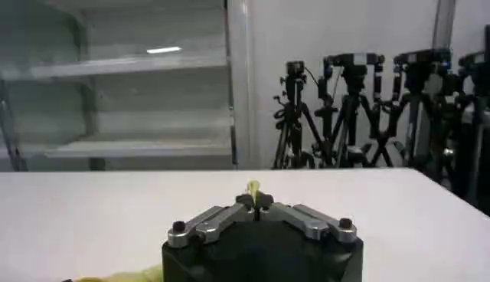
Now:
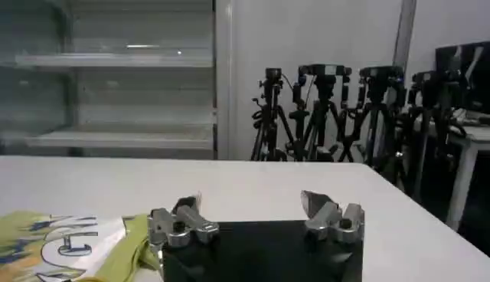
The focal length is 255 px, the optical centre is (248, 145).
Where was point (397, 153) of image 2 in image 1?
[446, 150]
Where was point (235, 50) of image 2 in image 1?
[253, 46]
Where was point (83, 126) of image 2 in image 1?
[102, 134]
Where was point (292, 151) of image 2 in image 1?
[319, 152]
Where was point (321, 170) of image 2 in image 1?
[360, 179]
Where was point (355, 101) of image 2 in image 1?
[390, 93]
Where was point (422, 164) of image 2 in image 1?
[476, 162]
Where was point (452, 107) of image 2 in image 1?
out of view
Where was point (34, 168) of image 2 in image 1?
[36, 187]
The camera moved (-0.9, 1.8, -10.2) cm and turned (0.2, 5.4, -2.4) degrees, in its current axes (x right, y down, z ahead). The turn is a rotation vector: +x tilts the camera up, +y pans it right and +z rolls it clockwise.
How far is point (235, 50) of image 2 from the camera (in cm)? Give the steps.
In image 1: (253, 46)
Lens distortion: small
Corrected for the turn = (253, 46) rotated by (-0.2, -5.4, 2.4) degrees = (233, 47)
Parallax in y = 47 - 50 = -3 px, too small to triangulate
Estimated depth ≈ 161.3 cm
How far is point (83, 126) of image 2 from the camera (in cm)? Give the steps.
In image 1: (102, 134)
Lens distortion: small
Corrected for the turn = (102, 134) rotated by (-0.2, -5.4, 2.4) degrees = (69, 127)
Parallax in x = 69 - 83 = -14 px
Pixels from centre = 69 - 248 = -179 px
Depth = (focal length * move right - pixels from centre * move ahead) / parallax = (255 * (-0.9) - (-179) * (-10.2)) / (-14) = (-229.5 - 1825.8) / (-14) = -2055.3 / (-14) = 146.8 cm
